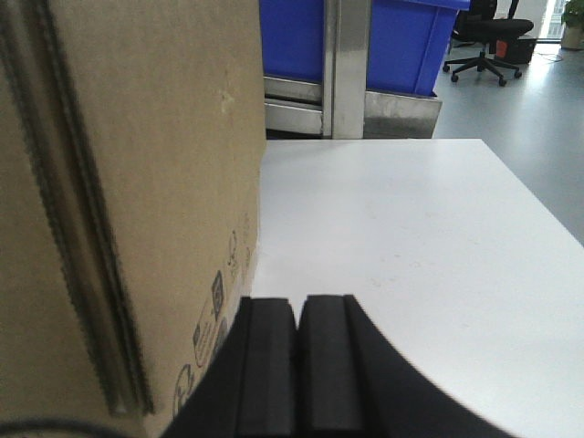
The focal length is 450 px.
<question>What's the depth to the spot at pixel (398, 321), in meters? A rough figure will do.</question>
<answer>Roughly 0.36 m.</answer>
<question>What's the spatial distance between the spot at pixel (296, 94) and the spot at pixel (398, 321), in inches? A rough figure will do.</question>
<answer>Roughly 18 in.</answer>
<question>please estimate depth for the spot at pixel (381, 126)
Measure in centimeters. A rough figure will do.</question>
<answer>Roughly 75 cm.</answer>
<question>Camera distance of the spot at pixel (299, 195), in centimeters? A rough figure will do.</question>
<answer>Roughly 55 cm.</answer>
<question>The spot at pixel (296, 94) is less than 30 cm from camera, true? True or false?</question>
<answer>False.</answer>
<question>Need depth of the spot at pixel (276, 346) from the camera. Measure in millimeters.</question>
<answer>Roughly 88 mm.</answer>
